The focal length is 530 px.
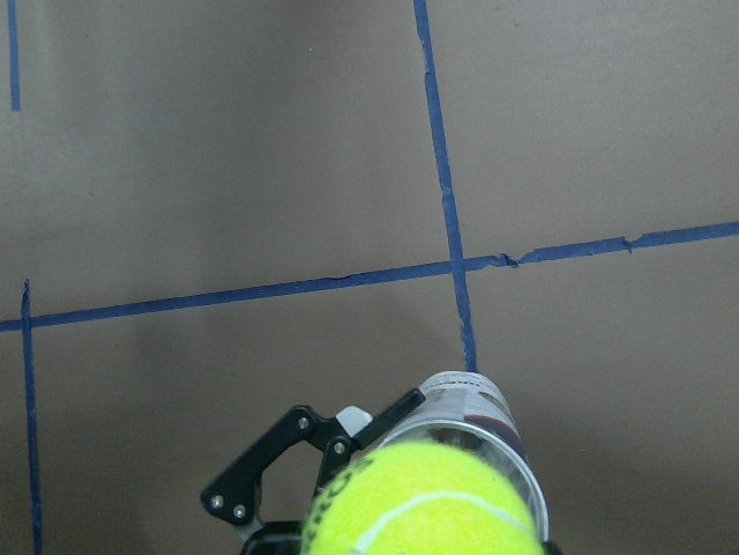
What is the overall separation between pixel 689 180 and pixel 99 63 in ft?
1.67

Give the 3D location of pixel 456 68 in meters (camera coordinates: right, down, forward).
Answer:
(0.069, -0.167, 0.432)

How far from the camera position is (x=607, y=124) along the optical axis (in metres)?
0.41

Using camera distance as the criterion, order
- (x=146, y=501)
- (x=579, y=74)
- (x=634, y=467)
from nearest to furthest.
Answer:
(x=634, y=467), (x=579, y=74), (x=146, y=501)

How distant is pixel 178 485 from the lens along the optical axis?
0.44 meters

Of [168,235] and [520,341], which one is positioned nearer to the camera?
[520,341]

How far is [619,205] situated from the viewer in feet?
1.32

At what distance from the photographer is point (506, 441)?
0.712ft

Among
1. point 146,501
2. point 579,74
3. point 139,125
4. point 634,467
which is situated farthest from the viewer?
point 139,125

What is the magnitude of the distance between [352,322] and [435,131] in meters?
0.17

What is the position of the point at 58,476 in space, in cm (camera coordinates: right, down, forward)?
(-27.2, 17.5, 46.3)

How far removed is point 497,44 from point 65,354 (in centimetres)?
45.2

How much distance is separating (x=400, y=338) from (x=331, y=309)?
0.06 meters

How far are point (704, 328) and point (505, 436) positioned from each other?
25.0 centimetres

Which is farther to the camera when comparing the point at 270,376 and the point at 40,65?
the point at 40,65

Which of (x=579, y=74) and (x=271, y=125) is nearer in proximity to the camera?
(x=579, y=74)

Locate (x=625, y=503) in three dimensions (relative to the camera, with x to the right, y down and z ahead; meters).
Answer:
(0.184, 0.165, 0.385)

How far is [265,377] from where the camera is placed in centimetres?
43.9

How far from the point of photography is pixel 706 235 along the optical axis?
1.281ft

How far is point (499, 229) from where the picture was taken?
0.42 meters

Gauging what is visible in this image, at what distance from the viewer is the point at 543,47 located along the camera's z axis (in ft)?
1.38

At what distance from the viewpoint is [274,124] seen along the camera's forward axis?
0.46 meters

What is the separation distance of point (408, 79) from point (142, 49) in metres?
0.24
